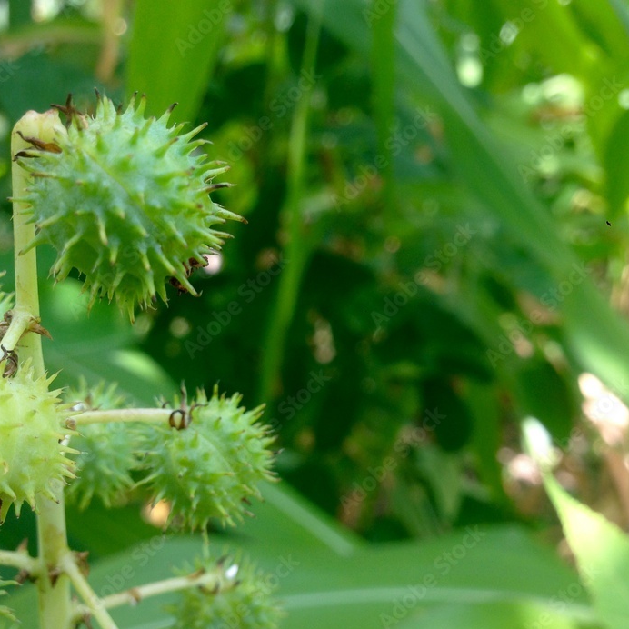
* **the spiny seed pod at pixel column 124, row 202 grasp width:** 0.024 m
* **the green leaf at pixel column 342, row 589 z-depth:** 0.238 m
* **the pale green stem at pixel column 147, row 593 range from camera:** 0.156 m
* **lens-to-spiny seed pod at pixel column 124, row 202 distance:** 0.138 m
